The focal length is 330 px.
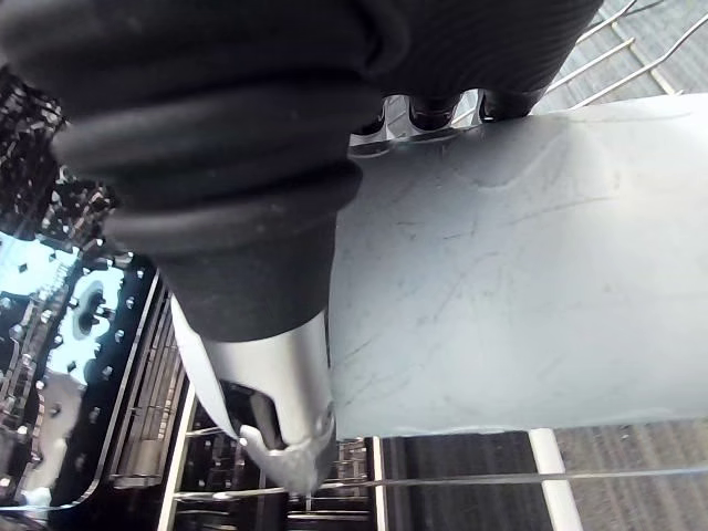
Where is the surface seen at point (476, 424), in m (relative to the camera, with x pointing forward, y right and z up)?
(0.083, 0.032, -0.036)

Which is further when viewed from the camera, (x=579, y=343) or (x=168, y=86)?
(x=579, y=343)

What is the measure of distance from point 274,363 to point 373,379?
0.03 m

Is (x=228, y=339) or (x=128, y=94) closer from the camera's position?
(x=128, y=94)

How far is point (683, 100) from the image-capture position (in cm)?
8.7

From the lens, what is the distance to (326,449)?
81 mm

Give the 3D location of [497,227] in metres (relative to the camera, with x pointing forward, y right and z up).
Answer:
(0.083, 0.038, 0.013)

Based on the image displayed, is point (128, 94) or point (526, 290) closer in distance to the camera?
point (128, 94)

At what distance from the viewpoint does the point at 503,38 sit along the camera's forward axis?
61 mm

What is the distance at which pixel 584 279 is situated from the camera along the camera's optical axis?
0.260 feet

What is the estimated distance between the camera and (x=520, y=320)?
0.263ft

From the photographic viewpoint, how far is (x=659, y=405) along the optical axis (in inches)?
3.09

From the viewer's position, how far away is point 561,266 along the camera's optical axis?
0.08 meters

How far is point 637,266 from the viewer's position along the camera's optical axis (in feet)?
0.26

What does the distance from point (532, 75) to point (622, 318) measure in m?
0.06

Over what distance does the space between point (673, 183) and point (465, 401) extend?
7.3 cm

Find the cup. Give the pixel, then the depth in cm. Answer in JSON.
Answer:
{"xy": [531, 278], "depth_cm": 8.0}
